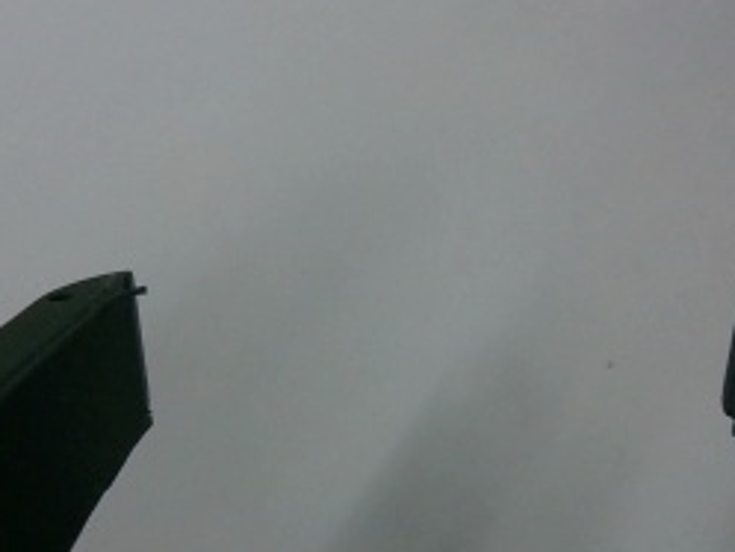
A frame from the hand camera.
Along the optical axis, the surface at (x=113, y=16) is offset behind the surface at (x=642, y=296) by 101 mm.
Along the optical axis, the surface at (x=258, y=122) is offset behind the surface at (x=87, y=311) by 150 mm.
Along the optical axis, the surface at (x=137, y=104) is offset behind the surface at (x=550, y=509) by 94 mm.
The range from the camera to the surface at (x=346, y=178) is 212 mm.
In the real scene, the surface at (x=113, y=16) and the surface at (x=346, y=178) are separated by 147 mm, point to point.
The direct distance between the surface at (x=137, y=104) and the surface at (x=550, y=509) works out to 200 mm.
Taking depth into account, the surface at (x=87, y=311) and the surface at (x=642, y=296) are 146 mm apart.
